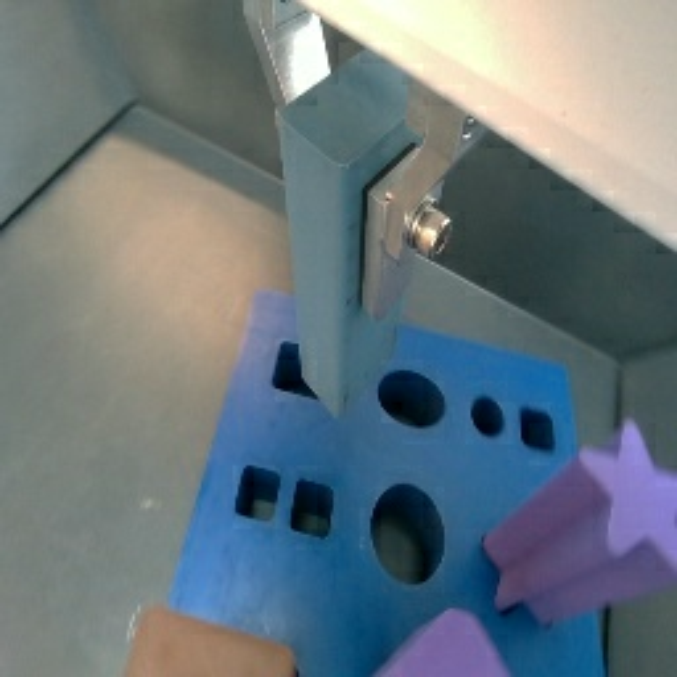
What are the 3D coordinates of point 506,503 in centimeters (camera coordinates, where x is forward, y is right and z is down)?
(25.0, 10.7, 7.6)

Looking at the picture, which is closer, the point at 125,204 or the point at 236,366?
the point at 236,366

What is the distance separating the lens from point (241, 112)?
41.5 centimetres

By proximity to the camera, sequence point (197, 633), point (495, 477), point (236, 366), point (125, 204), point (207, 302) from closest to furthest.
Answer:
point (197, 633) < point (495, 477) < point (236, 366) < point (207, 302) < point (125, 204)

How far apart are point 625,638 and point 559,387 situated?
0.123 m

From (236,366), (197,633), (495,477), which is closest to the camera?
(197,633)

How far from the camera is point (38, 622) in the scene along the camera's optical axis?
0.251 meters

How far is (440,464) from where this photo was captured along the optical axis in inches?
10.17

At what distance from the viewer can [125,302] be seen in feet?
1.164

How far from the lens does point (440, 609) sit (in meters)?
0.224

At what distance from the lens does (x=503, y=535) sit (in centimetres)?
21.7

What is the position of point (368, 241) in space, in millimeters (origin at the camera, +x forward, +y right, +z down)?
(127, 12, -22)

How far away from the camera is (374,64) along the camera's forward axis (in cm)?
12.4

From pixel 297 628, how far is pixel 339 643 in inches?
0.90

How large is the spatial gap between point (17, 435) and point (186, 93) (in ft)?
0.950

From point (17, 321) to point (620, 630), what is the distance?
47.8 cm

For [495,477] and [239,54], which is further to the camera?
[239,54]

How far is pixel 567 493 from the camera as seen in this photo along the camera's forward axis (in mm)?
168

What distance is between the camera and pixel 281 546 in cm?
23.2

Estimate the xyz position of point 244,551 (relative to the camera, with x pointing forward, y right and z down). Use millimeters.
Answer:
(229, -48, 89)

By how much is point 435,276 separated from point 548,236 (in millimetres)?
98

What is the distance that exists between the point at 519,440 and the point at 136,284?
322 mm

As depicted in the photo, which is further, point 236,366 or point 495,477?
point 236,366
